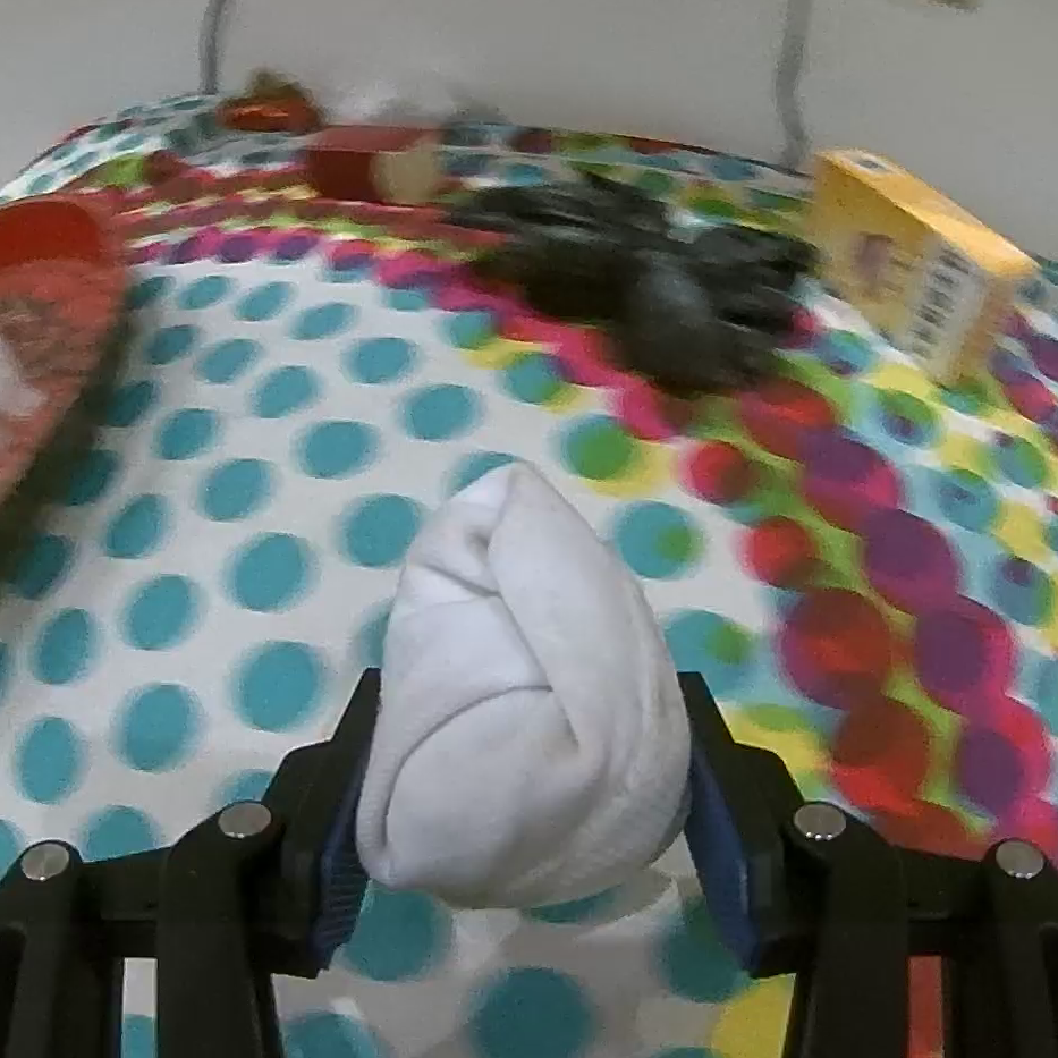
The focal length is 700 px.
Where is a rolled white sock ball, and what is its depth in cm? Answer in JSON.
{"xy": [526, 704], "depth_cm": 7.5}
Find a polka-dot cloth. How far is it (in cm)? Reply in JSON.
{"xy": [316, 441], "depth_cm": 20.6}
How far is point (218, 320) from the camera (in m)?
0.249
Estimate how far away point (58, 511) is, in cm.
19.3
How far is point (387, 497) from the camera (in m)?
0.191
